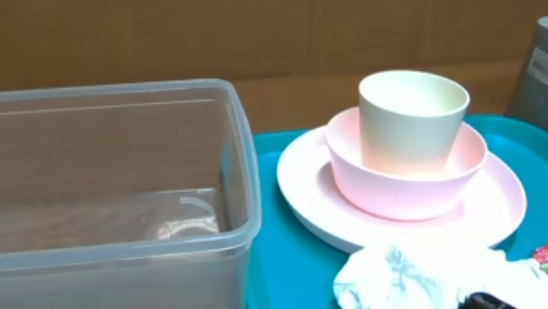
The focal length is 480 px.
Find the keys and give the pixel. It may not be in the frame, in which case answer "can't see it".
can't see it

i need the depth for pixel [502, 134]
Around 19.2 inches.

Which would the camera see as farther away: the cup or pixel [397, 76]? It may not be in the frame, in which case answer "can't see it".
Pixel [397, 76].

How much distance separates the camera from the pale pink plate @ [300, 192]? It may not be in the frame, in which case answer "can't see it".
Around 14.9 inches.

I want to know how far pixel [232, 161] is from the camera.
Around 12.5 inches.

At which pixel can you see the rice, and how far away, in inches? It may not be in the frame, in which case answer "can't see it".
can't see it

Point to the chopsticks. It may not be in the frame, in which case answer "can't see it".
can't see it

